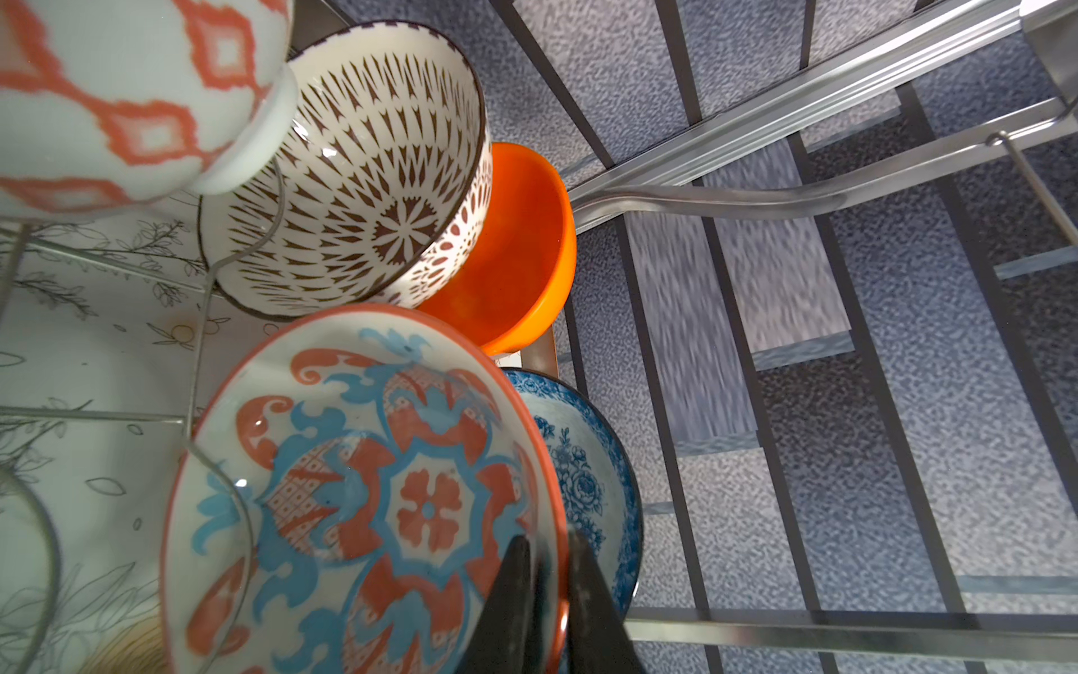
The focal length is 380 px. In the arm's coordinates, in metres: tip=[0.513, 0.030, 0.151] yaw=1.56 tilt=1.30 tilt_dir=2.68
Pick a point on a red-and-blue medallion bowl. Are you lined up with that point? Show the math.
Red-and-blue medallion bowl: at (360, 495)
Spot straight below the gripper: (373, 565)
Offset right in the picture ≈ -0.011 m
Offset up in the picture ≈ 0.019 m
Picture right, in the arm's axes = (cos(yaw), sin(yaw)) = (cos(1.56), sin(1.56)) = (0.011, 1.000)
Picture up, in the arm's axes = (-sin(yaw), cos(yaw)) = (-1.000, 0.011)
Move = offset right × picture right + offset up × picture up = -0.011 × (0.011, 1.000) + 0.019 × (-1.000, 0.011) = (-0.019, -0.011) m
Goal = tip + move = (0.513, 0.030) + (-0.019, -0.011) = (0.494, 0.019) m
Distance to move = √((-0.019)² + (-0.011)²) = 0.022 m
Lined up (within 0.02 m)? 0.022 ≥ 0.02, so no
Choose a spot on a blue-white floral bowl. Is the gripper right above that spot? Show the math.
Blue-white floral bowl: at (588, 478)
Spot straight below the gripper: (373, 565)
Offset right in the picture ≈ 0.079 m
Offset up in the picture ≈ 0.039 m
Picture right, in the arm's axes = (cos(yaw), sin(yaw)) = (cos(1.56), sin(1.56)) = (0.011, 1.000)
Picture up, in the arm's axes = (-sin(yaw), cos(yaw)) = (-1.000, 0.011)
Move = offset right × picture right + offset up × picture up = 0.079 × (0.011, 1.000) + 0.039 × (-1.000, 0.011) = (-0.038, 0.079) m
Goal = tip + move = (0.513, 0.030) + (-0.038, 0.079) = (0.475, 0.109) m
Distance to move = √((-0.038)² + 0.079²) = 0.088 m
Lined up (within 0.02 m)? 0.088 ≥ 0.02, so no
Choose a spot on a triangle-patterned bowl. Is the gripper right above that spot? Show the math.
Triangle-patterned bowl: at (374, 175)
Spot straight below the gripper: (373, 565)
Offset right in the picture ≈ -0.045 m
Offset up in the picture ≈ 0.146 m
Picture right, in the arm's axes = (cos(yaw), sin(yaw)) = (cos(1.56), sin(1.56)) = (0.011, 1.000)
Picture up, in the arm's axes = (-sin(yaw), cos(yaw)) = (-1.000, 0.011)
Move = offset right × picture right + offset up × picture up = -0.045 × (0.011, 1.000) + 0.146 × (-1.000, 0.011) = (-0.146, -0.043) m
Goal = tip + move = (0.513, 0.030) + (-0.146, -0.043) = (0.367, -0.013) m
Distance to move = √((-0.146)² + (-0.043)²) = 0.152 m
Lined up (within 0.02 m)? 0.152 ≥ 0.02, so no
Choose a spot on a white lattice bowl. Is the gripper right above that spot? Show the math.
White lattice bowl: at (116, 99)
Spot straight below the gripper: (373, 565)
Offset right in the picture ≈ -0.104 m
Offset up in the picture ≈ 0.055 m
Picture right, in the arm's axes = (cos(yaw), sin(yaw)) = (cos(1.56), sin(1.56)) = (0.011, 1.000)
Picture up, in the arm's axes = (-sin(yaw), cos(yaw)) = (-1.000, 0.011)
Move = offset right × picture right + offset up × picture up = -0.104 × (0.011, 1.000) + 0.055 × (-1.000, 0.011) = (-0.056, -0.103) m
Goal = tip + move = (0.513, 0.030) + (-0.056, -0.103) = (0.457, -0.073) m
Distance to move = √((-0.056)² + (-0.103)²) = 0.117 m
Lined up (within 0.02 m)? 0.117 ≥ 0.02, so no
